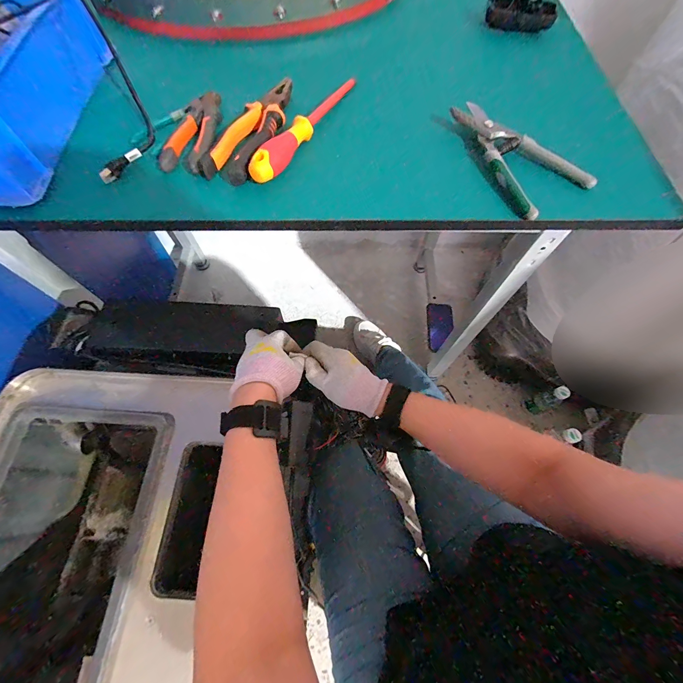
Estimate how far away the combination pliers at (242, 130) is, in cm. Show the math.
Edges: (291, 79), (207, 180)
Real size parallel to the image plane ≈ 16.9 cm
Size in the image = √((291 − 207)² + (180 − 79)²) = 131 px
Focal length ≈ 320 px
Distance from the camera = focal length × real size ÷ size in the image = 320 × 16.9 ÷ 131 = 41.3 cm
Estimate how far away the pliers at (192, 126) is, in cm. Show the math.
Edges: (211, 91), (170, 172)
Real size parallel to the image plane ≈ 11.8 cm
Size in the image = √((211 − 170)² + (172 − 91)²) = 91 px
Distance from the camera = focal length × real size ÷ size in the image = 320 × 11.8 ÷ 91 = 41.5 cm
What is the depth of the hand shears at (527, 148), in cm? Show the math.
Edges: (451, 107), (588, 190)
Real size parallel to the image plane ≈ 19.9 cm
Size in the image = √((588 − 451)² + (190 − 107)²) = 160 px
Distance from the camera = focal length × real size ÷ size in the image = 320 × 19.9 ÷ 160 = 39.8 cm
